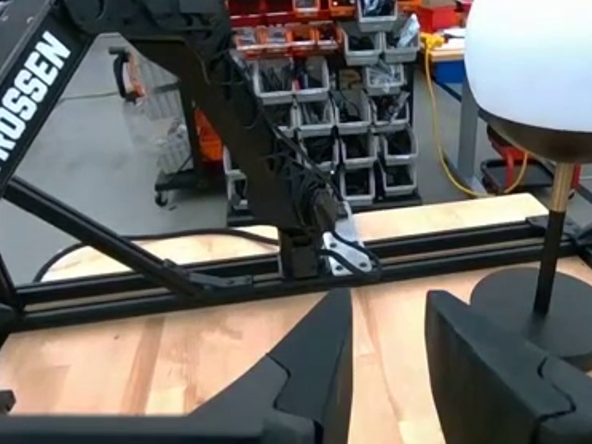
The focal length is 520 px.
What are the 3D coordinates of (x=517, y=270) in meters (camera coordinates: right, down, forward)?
(0.260, 0.057, 0.581)

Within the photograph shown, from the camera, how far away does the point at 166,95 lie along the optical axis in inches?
101.29

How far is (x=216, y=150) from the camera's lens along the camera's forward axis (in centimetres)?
258.3

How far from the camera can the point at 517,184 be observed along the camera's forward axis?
2.334 m

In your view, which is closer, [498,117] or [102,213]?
[498,117]

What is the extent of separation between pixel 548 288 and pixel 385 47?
1.667 m

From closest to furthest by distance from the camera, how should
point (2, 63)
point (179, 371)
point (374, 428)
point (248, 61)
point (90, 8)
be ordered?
1. point (2, 63)
2. point (90, 8)
3. point (374, 428)
4. point (179, 371)
5. point (248, 61)

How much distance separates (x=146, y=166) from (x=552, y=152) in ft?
9.755

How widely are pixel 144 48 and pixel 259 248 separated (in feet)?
1.232

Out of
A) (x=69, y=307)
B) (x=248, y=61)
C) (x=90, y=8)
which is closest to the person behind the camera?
(x=90, y=8)

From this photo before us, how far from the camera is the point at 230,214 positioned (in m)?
2.388

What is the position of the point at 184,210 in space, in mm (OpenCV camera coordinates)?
(-554, -60, 2622)

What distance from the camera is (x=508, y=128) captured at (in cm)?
40.6

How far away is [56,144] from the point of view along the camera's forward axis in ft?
12.037

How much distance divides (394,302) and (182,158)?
2.299 metres

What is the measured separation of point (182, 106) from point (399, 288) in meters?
2.073

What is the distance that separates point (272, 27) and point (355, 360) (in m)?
1.771

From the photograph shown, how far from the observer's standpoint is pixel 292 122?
2122mm

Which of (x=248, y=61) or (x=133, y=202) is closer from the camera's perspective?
(x=248, y=61)

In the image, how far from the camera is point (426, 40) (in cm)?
214.8

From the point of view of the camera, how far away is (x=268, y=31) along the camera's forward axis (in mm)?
2038

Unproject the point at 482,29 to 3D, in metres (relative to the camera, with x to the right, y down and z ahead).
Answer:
(0.150, -0.154, 0.397)

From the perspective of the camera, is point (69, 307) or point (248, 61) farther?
point (248, 61)
